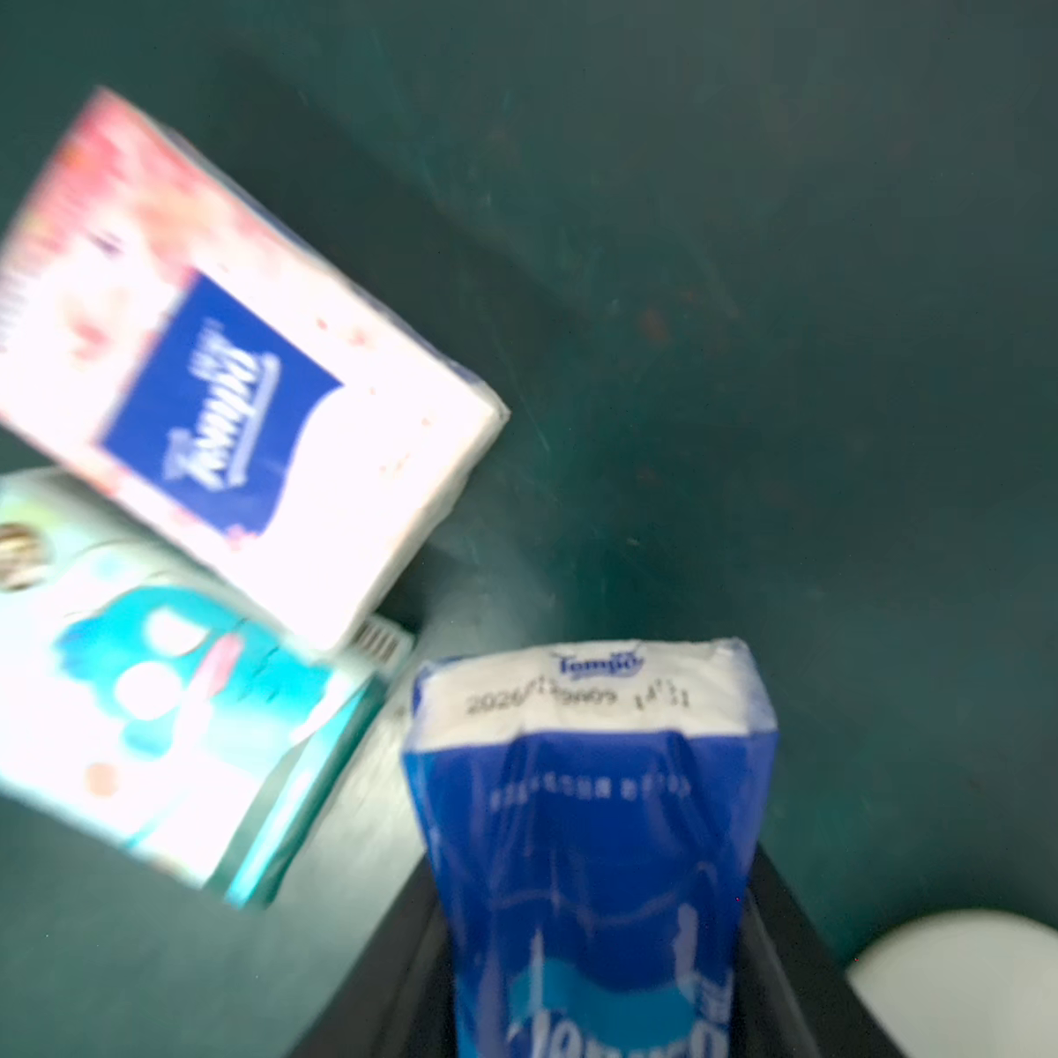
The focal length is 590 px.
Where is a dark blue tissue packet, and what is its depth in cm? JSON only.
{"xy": [586, 807], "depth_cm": 6.3}
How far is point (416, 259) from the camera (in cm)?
12.6
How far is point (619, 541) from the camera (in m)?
0.138
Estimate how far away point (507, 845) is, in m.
0.064
